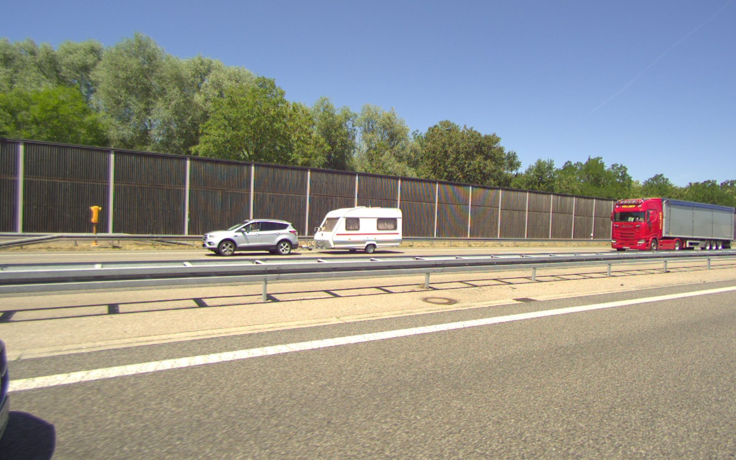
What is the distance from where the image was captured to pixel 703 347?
17.2 feet

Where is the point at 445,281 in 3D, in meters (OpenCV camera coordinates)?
(1.97, 1.25, 10.44)

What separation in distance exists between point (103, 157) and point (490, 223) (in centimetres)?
3159

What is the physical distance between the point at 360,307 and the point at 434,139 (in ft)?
108

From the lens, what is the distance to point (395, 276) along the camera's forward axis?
426 inches

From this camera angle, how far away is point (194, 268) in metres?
6.88

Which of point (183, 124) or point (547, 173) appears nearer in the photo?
point (183, 124)

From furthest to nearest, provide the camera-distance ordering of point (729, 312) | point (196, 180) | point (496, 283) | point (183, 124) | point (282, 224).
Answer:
point (183, 124) > point (196, 180) > point (282, 224) > point (496, 283) > point (729, 312)

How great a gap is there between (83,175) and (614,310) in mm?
25643

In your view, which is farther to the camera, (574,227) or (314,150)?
(574,227)

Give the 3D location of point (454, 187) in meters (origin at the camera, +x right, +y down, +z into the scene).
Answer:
(7.80, -3.68, 36.74)

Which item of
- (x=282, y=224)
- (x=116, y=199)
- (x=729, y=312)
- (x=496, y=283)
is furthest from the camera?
(x=116, y=199)

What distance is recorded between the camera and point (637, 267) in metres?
15.6

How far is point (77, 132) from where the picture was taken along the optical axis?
24386 millimetres

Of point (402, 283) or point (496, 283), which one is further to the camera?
point (496, 283)

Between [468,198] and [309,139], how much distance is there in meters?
15.4

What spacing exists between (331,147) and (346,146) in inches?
68.0

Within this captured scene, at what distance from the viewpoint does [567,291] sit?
969cm

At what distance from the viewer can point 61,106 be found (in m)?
21.9

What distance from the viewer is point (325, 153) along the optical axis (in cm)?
4439

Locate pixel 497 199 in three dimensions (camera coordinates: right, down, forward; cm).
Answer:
(1261, -285, 3978)

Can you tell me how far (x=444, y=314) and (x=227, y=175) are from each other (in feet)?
74.7

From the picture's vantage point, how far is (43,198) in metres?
21.7
